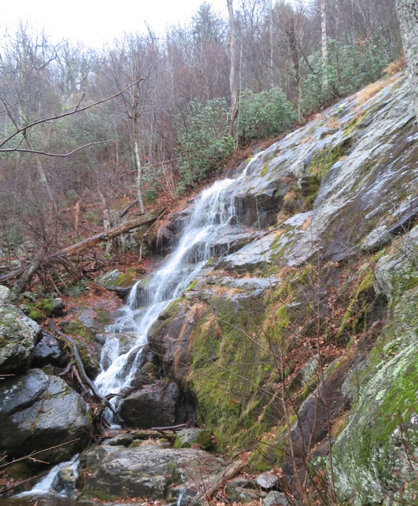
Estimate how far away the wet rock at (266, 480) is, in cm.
369.9
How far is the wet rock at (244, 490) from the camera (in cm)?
388.7
